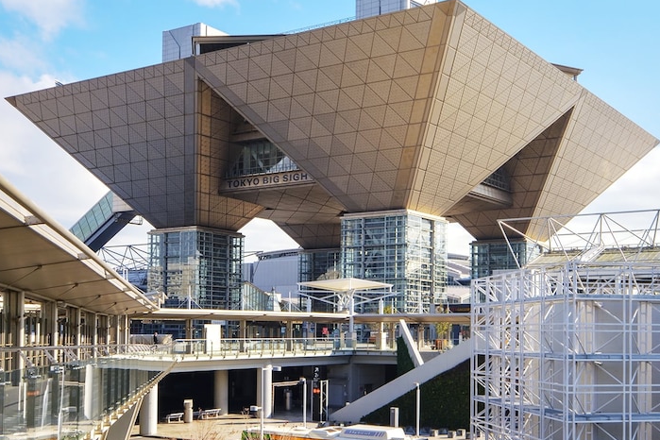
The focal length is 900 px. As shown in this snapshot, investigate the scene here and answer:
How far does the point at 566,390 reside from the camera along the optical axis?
23.1 metres

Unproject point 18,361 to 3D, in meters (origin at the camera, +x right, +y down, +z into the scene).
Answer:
(-7.44, 3.37, 21.38)

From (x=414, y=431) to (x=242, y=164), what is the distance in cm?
2787

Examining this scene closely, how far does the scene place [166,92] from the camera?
62248 millimetres

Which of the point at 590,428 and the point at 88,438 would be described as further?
the point at 590,428

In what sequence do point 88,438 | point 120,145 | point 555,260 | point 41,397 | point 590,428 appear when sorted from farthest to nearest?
1. point 120,145
2. point 555,260
3. point 590,428
4. point 88,438
5. point 41,397

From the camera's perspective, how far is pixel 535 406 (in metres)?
25.5

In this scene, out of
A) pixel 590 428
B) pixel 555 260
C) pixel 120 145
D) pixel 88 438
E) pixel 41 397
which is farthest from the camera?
pixel 120 145

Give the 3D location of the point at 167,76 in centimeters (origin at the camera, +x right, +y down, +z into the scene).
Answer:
(-1112, -986, 6141)

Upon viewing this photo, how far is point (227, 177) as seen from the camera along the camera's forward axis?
6965 cm

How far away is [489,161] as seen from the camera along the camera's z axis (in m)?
62.5

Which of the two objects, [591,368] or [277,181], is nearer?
[591,368]

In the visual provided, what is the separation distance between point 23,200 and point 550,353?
60.0 feet

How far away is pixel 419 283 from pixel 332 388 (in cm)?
972

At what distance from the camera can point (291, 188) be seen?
2663 inches

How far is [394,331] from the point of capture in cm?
6733

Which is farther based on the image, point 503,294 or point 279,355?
point 279,355

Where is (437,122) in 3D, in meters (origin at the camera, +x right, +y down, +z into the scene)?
(6.73, -6.11, 56.33)

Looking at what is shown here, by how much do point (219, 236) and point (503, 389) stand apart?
47.8m

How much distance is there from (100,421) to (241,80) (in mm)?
46096

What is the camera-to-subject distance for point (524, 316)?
2696cm

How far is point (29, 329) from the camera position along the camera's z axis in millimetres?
28289

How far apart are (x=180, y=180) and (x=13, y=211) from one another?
58.1 meters
